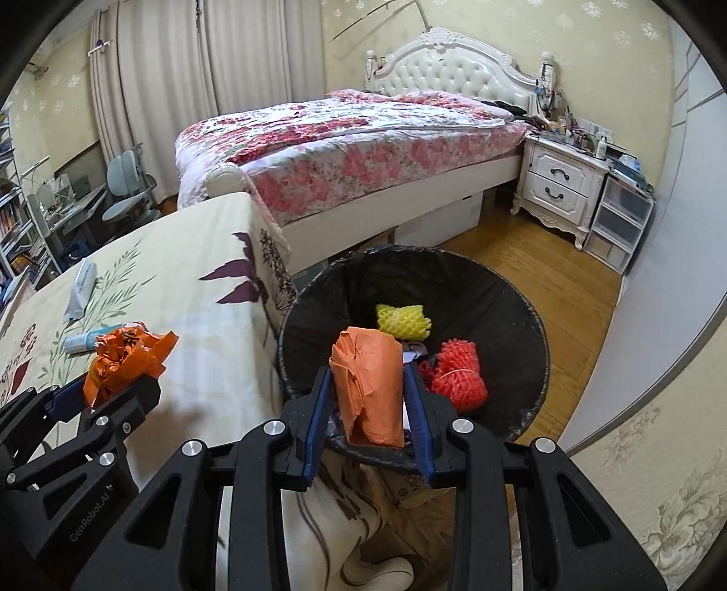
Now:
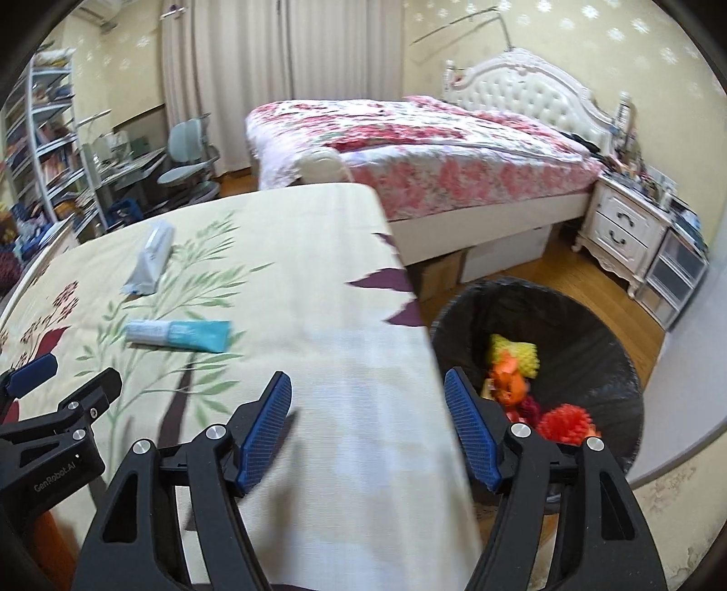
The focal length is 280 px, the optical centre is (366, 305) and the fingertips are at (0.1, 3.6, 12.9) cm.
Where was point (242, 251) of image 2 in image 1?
[139, 271]
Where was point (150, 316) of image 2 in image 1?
[80, 333]
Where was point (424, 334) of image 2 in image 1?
[247, 307]
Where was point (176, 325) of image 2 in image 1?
[92, 334]
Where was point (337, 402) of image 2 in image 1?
[173, 367]
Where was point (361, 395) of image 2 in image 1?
[189, 360]
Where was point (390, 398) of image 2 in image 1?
[208, 359]
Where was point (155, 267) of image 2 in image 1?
[83, 297]
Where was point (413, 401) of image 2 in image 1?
[223, 360]
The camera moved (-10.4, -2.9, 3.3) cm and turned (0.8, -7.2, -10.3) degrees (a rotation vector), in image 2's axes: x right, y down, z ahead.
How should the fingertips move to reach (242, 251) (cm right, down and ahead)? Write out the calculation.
In image 1: (139, 271)
Lens distortion: too large to triangulate
Estimated depth ≈ 24.0 cm
Right of the camera ≈ -11.6 cm
Down from the camera ≈ -5.1 cm
Offset = (right, down, depth) - fingertips = (-11.6, -5.1, 24.0) - (0.1, 3.6, 12.9) = (-11.7, -8.7, 11.1) cm
Would the fingertips close on that exact spot? no
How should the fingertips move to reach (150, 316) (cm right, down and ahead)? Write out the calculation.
In image 1: (80, 333)
Lens distortion: too large to triangulate
Estimated depth ≈ 17.8 cm
Right of the camera ≈ -17.7 cm
Down from the camera ≈ 0.9 cm
Offset = (right, down, depth) - fingertips = (-17.7, 0.9, 17.8) - (0.1, 3.6, 12.9) = (-17.8, -2.7, 4.9) cm
Would the fingertips close on that exact spot? no
